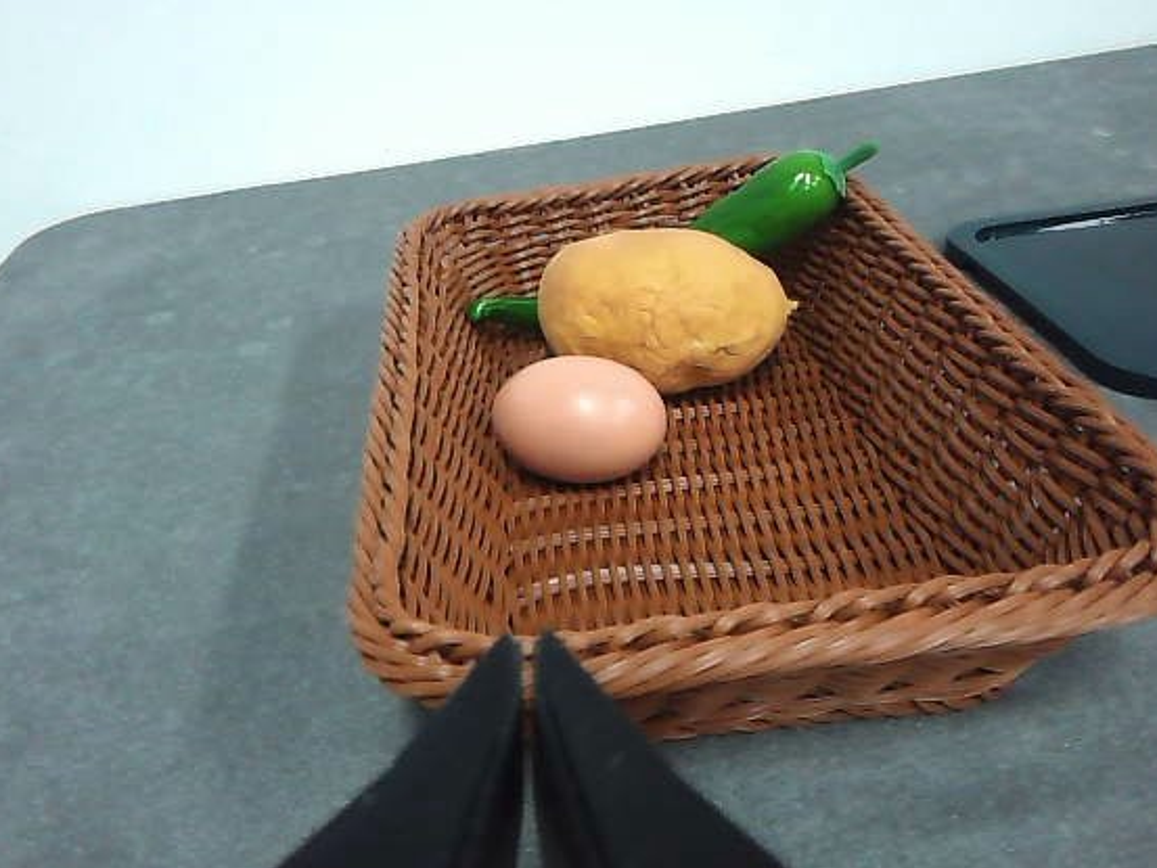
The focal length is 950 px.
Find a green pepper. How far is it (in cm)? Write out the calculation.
Position in the image: (798, 187)
Edges: (768, 163), (813, 223)
Size in pixels = √((813 − 768)² + (223 − 163)²) = 75 px
Physical size ≈ 3.1 cm
Depth = focal length × physical size ÷ size in pixels = 950 × 3.1 ÷ 75 = 39.3 cm
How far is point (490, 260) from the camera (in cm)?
43.5
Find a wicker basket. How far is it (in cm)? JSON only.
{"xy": [869, 526], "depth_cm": 29.6}
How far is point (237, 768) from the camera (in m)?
0.260
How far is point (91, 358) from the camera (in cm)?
48.6
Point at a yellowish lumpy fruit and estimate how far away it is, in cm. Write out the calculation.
Position in the image: (668, 302)
Edges: (549, 262), (775, 345)
Size in pixels = √((775 − 549)² + (345 − 262)²) = 241 px
Physical size ≈ 8.9 cm
Depth = focal length × physical size ÷ size in pixels = 950 × 8.9 ÷ 241 = 35.1 cm
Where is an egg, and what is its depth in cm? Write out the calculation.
Position in the image: (580, 421)
Edges: (492, 419), (666, 419)
Size in pixels = 666 − 492 = 174 px
Physical size ≈ 5.8 cm
Depth = focal length × physical size ÷ size in pixels = 950 × 5.8 ÷ 174 = 31.7 cm
